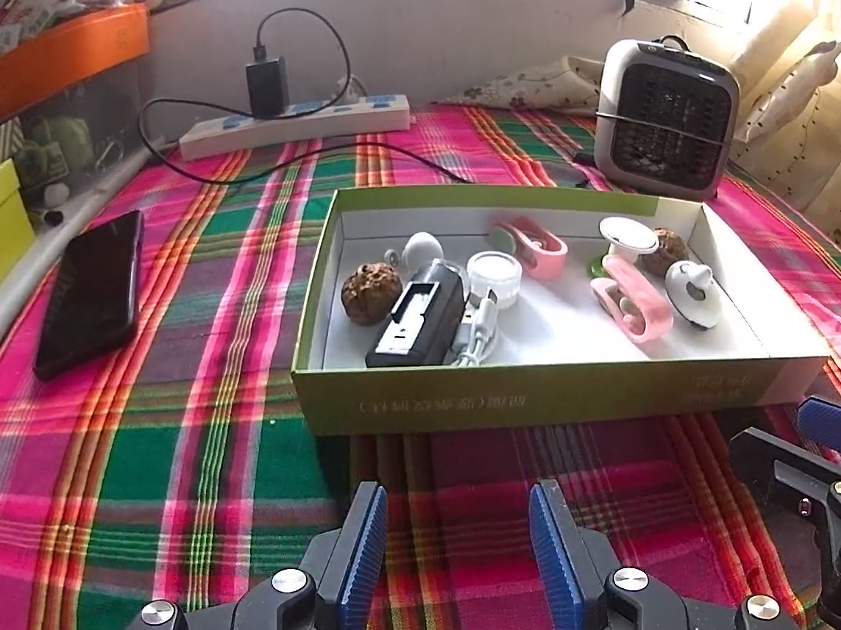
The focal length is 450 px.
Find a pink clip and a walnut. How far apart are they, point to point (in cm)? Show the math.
Pink clip: at (627, 298), depth ≈ 21.1 cm
Walnut: at (369, 294), depth ≈ 19.1 cm
Difference across the image ≈ 12.2 cm
Depth difference = 21.1 − 19.1 = 2.0 cm
Straight-line distance = √(difference across the image² + depth difference²) = √(12.2² + 2.0²) = 12.4 cm
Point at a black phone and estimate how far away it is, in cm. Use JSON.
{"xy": [91, 314], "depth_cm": 20.0}
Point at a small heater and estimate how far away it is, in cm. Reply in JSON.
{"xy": [668, 101], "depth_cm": 28.3}
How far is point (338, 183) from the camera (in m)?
0.32
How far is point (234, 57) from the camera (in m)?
0.44
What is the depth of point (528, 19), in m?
0.47
